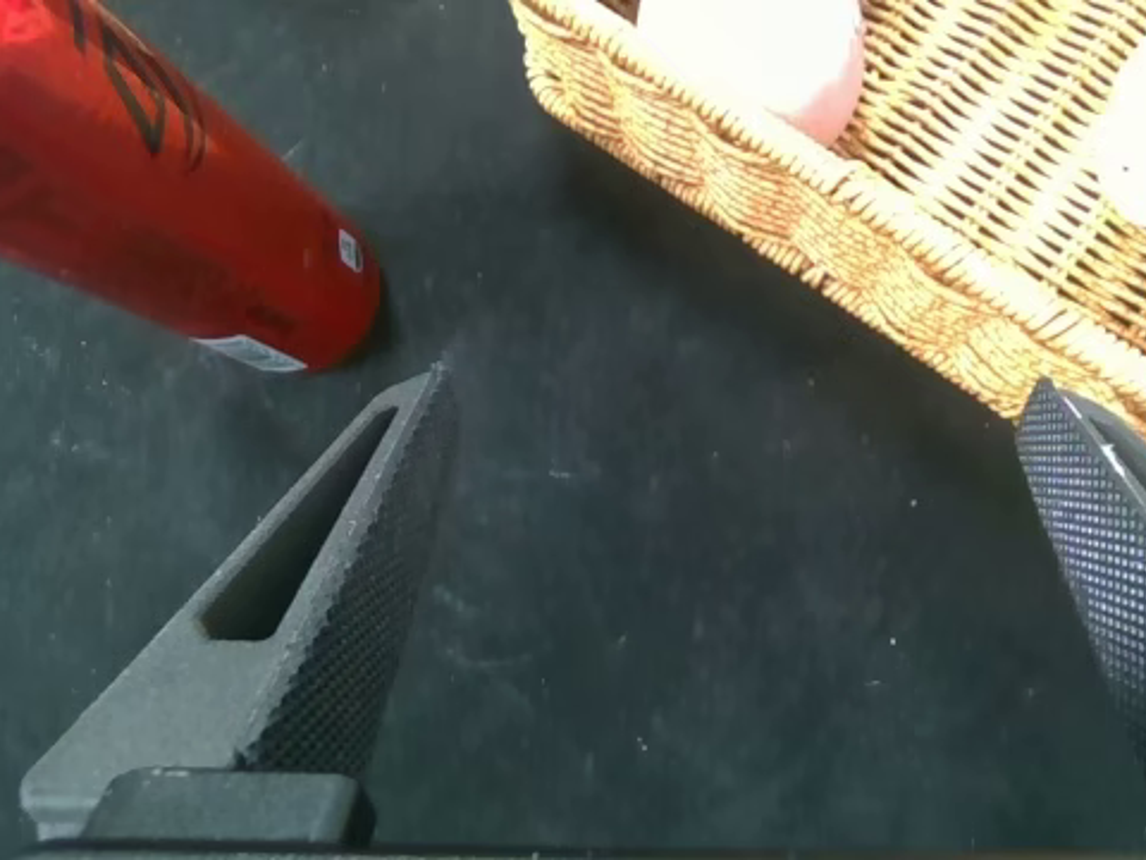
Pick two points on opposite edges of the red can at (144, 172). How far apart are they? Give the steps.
Physical span ≈ 5.0 cm
Opposite edges: (93, 292), (185, 79)
Apparent span = √((185 - 93)² + (292 - 79)²) = 232 px
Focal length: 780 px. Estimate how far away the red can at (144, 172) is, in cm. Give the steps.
Distance = focal length · physical span / apparent span = 780 · 5.0 / 232 = 16.8 cm
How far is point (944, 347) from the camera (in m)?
0.216
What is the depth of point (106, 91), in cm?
14.2
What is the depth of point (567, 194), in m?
0.254
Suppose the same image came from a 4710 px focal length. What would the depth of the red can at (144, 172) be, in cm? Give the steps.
Distance = focal length · physical span / apparent span = 4710 · 5.0 / 232 = 101.5 cm
